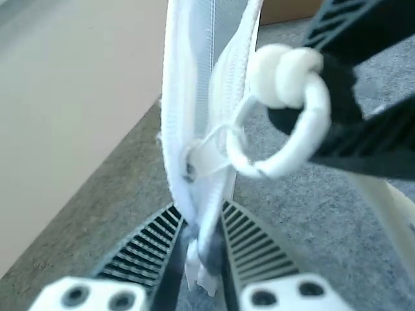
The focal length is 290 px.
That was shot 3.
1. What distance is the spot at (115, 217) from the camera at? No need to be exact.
Looks like 15 inches.
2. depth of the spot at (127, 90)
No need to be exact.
21 inches from the camera.
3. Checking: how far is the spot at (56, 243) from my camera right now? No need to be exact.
About 17 inches.
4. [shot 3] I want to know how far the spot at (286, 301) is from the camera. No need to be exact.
It's roughly 3 inches from the lens.
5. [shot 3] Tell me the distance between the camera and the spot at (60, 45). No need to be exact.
That's 17 inches.
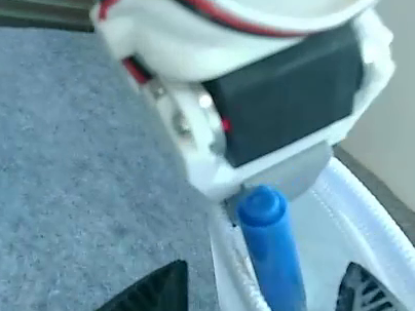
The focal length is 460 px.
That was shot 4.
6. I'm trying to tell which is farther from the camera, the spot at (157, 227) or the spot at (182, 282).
The spot at (157, 227).
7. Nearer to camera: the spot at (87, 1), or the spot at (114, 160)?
The spot at (114, 160) is nearer.
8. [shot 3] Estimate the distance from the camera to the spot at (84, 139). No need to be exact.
It's 19 inches away.
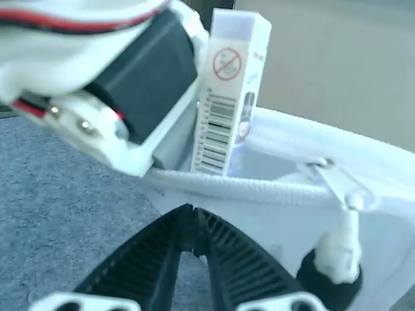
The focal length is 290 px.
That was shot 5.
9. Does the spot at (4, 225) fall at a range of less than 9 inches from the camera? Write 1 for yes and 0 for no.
0
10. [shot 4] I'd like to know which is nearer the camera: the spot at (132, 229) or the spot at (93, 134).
The spot at (132, 229) is the nearer one.
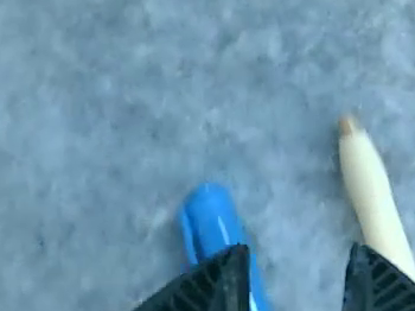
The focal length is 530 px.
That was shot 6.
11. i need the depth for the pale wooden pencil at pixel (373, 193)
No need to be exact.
It's 5 inches away.
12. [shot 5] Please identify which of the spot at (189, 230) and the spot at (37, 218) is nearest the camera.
The spot at (189, 230).
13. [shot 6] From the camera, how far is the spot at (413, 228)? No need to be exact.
Close to 6 inches.
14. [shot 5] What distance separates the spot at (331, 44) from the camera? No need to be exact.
I'd say 18 inches.
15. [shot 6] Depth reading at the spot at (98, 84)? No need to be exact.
The depth is 6 inches.
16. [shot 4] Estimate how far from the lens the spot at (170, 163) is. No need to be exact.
Roughly 17 inches from the viewpoint.
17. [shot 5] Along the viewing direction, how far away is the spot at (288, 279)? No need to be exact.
I'd say 3 inches.
